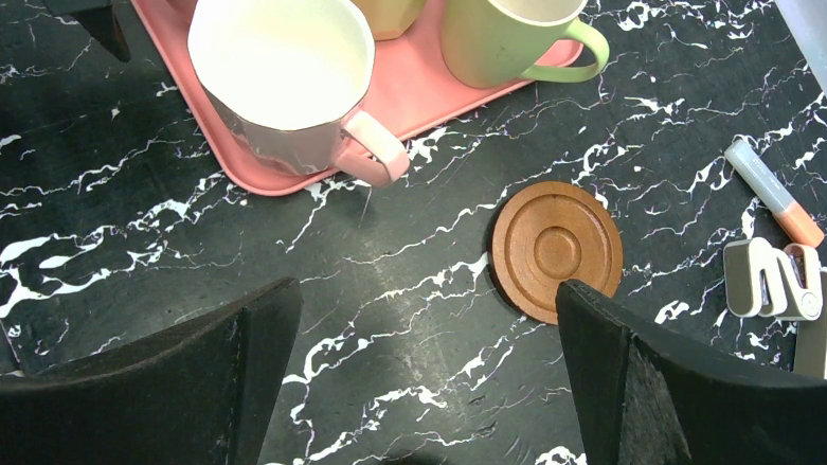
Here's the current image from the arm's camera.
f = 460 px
the marker at (796, 222) lateral position vs fingertips	Right 32 cm.
the pale pink cup at (279, 37) side-to-side offset	Left 7 cm.
the brown coaster at (556, 236) left/right from fingers	Right 9 cm.
the tray at (416, 99) left or right of hand	Left.
